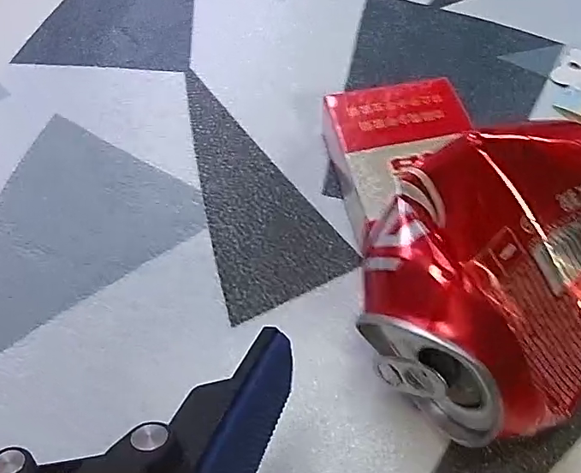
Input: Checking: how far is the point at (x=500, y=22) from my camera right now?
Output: around 0.270 meters
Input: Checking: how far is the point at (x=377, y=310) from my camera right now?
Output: around 0.138 meters
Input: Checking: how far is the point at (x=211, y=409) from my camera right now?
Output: around 0.094 meters
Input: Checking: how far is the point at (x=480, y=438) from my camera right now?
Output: around 0.137 meters
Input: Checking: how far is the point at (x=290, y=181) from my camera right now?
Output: around 0.214 meters
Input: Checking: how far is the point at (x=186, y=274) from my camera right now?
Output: around 0.194 meters
